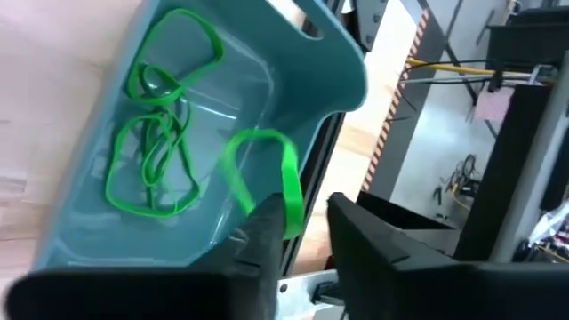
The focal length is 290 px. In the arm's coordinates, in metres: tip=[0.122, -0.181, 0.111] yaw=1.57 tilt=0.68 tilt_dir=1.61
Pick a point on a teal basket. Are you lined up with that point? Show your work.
Teal basket: at (133, 221)
Spot straight below the gripper: (185, 139)
Gap right in the image ≈ -0.041 m
Gap up in the image ≈ -0.049 m
Image right, in the arm's axes = (cos(yaw), sin(yaw)) = (cos(1.57), sin(1.57)) = (0.001, 1.000)
Image up, in the arm's axes = (-sin(yaw), cos(yaw)) = (-1.000, 0.001)
Move = gap right × image right + gap up × image up = -0.041 × (0.001, 1.000) + (-0.049) × (-1.000, 0.001) = (0.049, -0.041) m
Target = tip + move = (0.122, -0.181) + (0.049, -0.041) = (0.171, -0.222) m
Distance to move = √(0.049² + (-0.041)²) = 0.064 m
Lined up (within 0.02 m)? 0.064 ≥ 0.02, so no
